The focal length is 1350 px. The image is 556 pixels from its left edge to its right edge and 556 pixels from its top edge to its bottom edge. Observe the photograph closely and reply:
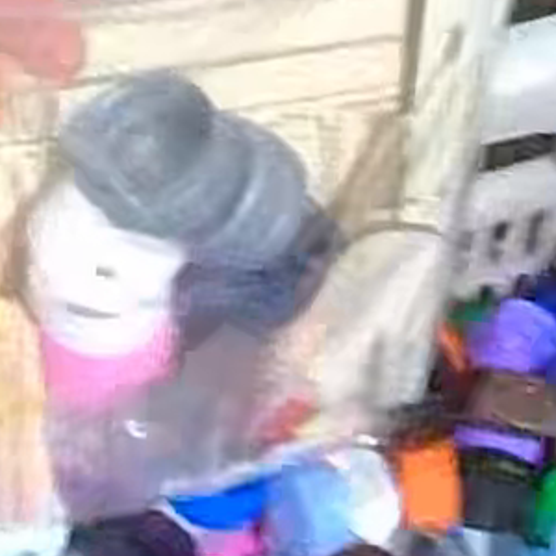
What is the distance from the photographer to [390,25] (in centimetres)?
30.2

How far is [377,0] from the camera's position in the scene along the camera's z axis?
299 mm

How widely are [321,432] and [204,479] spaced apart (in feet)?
0.124

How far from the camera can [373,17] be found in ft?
0.989

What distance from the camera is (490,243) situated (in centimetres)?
41.8

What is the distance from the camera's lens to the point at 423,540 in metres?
0.438

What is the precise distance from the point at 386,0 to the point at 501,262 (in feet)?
0.500

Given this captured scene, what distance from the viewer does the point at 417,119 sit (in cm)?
31.7

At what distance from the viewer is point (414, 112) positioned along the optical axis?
0.316 metres

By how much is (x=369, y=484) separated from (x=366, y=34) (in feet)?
0.605

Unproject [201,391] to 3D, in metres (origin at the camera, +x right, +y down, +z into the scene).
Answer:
(-0.021, 0.031, 0.369)

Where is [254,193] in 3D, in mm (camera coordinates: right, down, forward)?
(-5, -18, 288)

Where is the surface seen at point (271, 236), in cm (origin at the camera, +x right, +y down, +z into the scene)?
(-0.1, -0.9, 29.6)

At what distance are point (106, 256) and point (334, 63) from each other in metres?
0.070

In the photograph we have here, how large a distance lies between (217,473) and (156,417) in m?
0.028

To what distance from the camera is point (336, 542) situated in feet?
1.446

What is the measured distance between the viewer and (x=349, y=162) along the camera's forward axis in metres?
0.328
